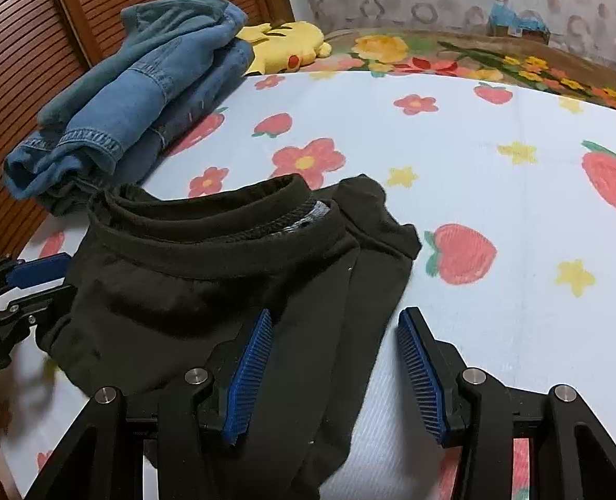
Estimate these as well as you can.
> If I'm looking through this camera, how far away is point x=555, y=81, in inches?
23.9in.
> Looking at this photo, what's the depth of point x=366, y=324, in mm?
116mm.
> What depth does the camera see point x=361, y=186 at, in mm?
161mm.
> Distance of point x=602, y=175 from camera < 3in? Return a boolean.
False
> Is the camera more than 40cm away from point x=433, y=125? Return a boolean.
False
